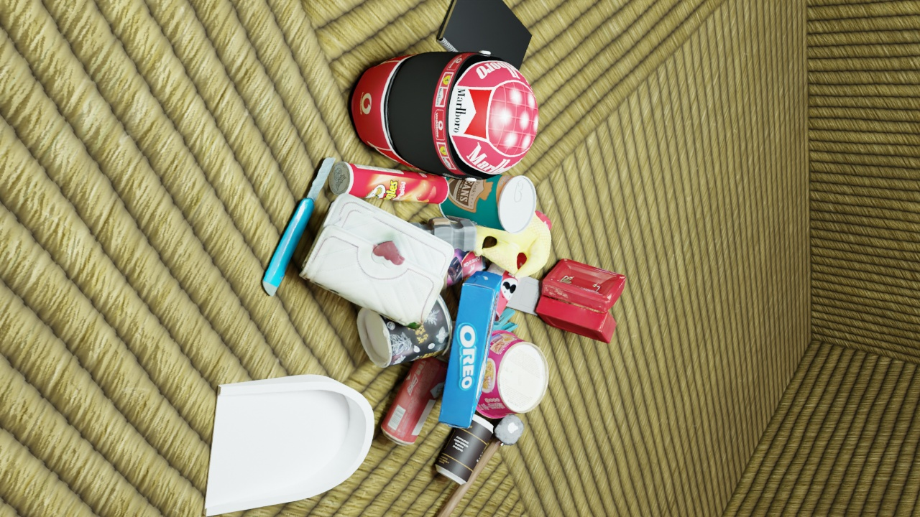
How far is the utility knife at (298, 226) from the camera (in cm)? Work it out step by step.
Opposite edges: (327, 157), (266, 293)
Real span across the view ≈ 21.9 cm
Apparent span = √((327 - 266)² + (293 - 157)²) = 149 px
Focal length ≈ 660 px
Depth = focal length · real span / apparent span = 660 · 21.9 / 149 = 97.0 cm
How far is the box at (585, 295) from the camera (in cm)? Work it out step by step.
Opposite edges: (538, 301), (616, 324)
Real span across the view ≈ 17.7 cm
Apparent span = √((616 - 538)² + (324 - 301)²) = 81 px
Depth = focal length · real span / apparent span = 660 · 17.7 / 81 = 144.2 cm
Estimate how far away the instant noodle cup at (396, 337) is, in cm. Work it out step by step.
Opposite edges: (359, 339), (451, 324)
Real span across the view ≈ 15.3 cm
Apparent span = √((451 - 359)² + (339 - 324)²) = 93 px
Depth = focal length · real span / apparent span = 660 · 15.3 / 93 = 108.6 cm
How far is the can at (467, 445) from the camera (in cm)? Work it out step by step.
Opposite edges: (481, 417), (446, 477)
Real span across the view ≈ 13.8 cm
Apparent span = √((481 - 446)² + (477 - 417)²) = 69 px
Depth = focal length · real span / apparent span = 660 · 13.8 / 69 = 132.0 cm
